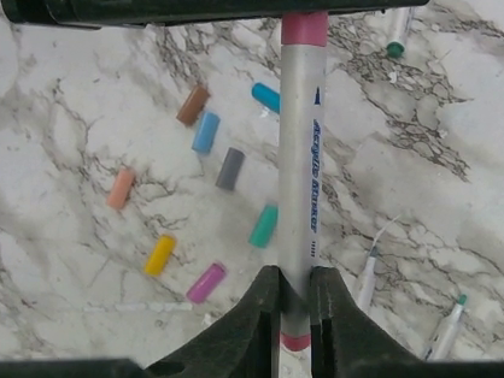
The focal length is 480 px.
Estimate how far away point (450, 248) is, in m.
0.323
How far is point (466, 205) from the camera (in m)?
0.324
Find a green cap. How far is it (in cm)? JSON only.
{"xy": [262, 232], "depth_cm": 34.1}
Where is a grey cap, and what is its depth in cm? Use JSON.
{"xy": [232, 165], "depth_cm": 35.1}
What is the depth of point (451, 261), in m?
0.321
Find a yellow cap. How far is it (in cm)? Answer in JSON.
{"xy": [157, 261], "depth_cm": 35.4}
